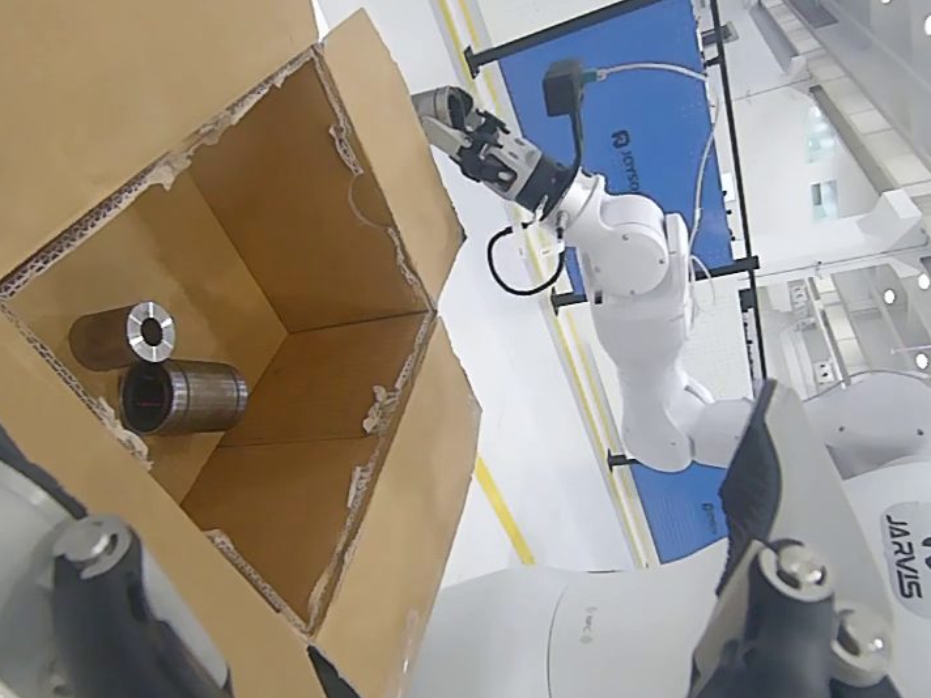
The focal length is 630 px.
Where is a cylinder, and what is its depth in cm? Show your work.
Pixel: (120, 337)
Edges: (70, 344), (175, 328)
Span in pixels = √((175 − 70)² + (344 − 328)²) = 106 px
True span ≈ 6.4 cm
Distance from the camera = focal length × true span / span in pixels = 630 × 6.4 / 106 = 38.0 cm
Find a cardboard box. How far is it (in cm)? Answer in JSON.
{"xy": [73, 30], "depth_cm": 21.6}
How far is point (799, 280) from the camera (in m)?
6.233
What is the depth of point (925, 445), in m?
0.544
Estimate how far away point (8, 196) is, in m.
0.199
